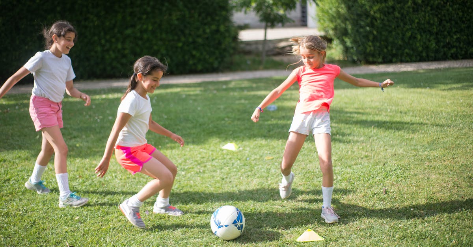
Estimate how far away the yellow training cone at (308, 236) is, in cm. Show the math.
Endpoints: (296, 240), (324, 238)
True span ≈ 24.3 cm
Span in the image = √((324 − 296)² + (240 − 238)²) = 28 px
Focal length ≈ 390 px
Distance = focal length × true span / span in the image = 390 × 24.3 / 28 = 338.5 cm
